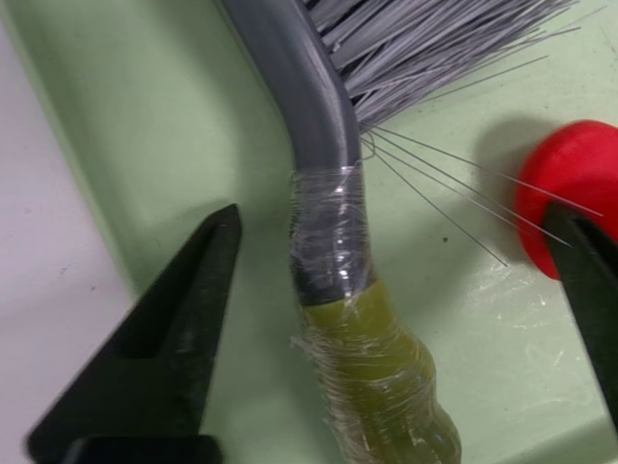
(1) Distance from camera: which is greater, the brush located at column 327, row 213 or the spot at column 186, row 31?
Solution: the spot at column 186, row 31
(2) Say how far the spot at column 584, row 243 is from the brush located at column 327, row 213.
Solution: 5.9 centimeters
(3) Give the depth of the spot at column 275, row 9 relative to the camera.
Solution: 8.4 centimeters
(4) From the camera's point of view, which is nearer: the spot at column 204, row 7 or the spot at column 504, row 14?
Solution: the spot at column 504, row 14
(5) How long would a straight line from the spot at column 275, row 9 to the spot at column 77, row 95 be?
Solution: 7.2 centimeters
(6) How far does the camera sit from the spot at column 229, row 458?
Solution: 14.0 centimeters
